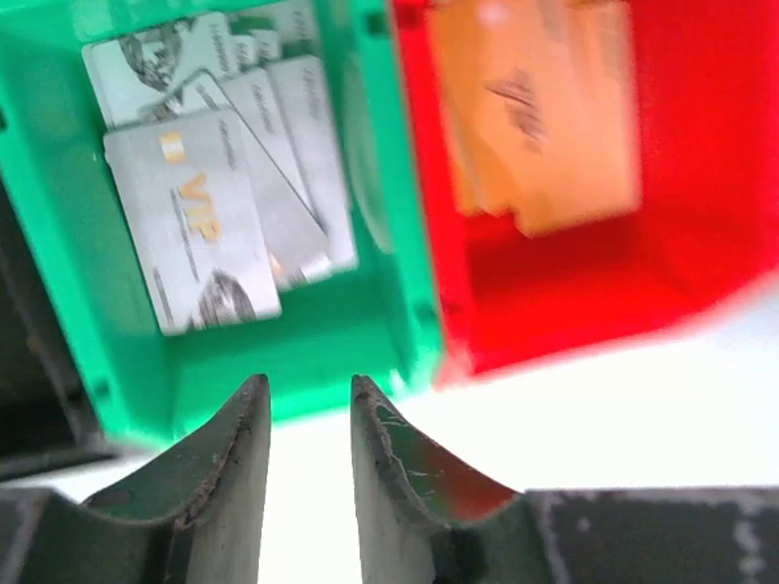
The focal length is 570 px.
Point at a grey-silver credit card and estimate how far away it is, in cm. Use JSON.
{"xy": [177, 159], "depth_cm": 22.8}
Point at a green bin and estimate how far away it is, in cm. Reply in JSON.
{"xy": [356, 325], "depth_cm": 25.4}
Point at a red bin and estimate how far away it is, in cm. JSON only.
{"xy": [603, 282], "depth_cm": 25.2}
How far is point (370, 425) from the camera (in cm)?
10.6
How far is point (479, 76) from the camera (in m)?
0.232
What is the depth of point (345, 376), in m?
0.238
